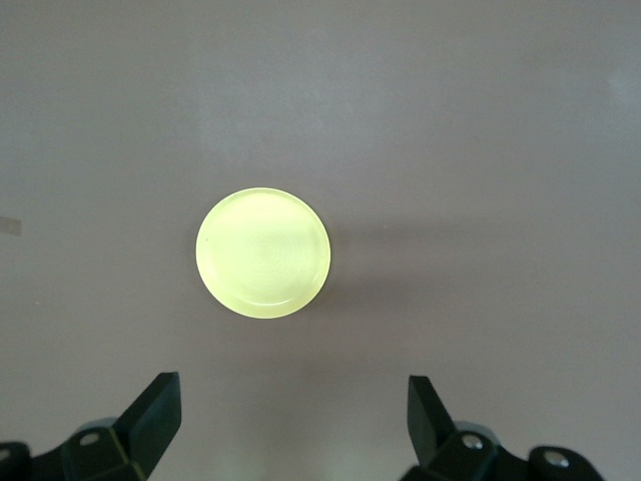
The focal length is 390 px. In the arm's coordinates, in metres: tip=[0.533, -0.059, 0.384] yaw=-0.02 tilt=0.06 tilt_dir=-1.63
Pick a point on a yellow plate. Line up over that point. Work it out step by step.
Yellow plate: pixel (261, 243)
Going straight down, the gripper lands at: (313, 236)
Error right in the image ≈ -0.072 m
Error up in the image ≈ -0.010 m
Image right, in the arm's axes = (cos(yaw), sin(yaw)) = (cos(-0.02), sin(-0.02)) = (1.000, -0.020)
Image up, in the arm's axes = (-sin(yaw), cos(yaw)) = (0.020, 1.000)
Move = error right * image right + error up * image up = -0.072 * (1.000, -0.020) + (-0.010) * (0.020, 1.000) = (-0.072, -0.009) m
Goal = tip + move = (0.533, -0.059) + (-0.072, -0.009) = (0.461, -0.068) m
Length of the move = sqrt((-0.072)^2 + (-0.009)^2) = 0.073 m
Lined up before moving (within 0.02 m)? 0.073 >= 0.02, so no
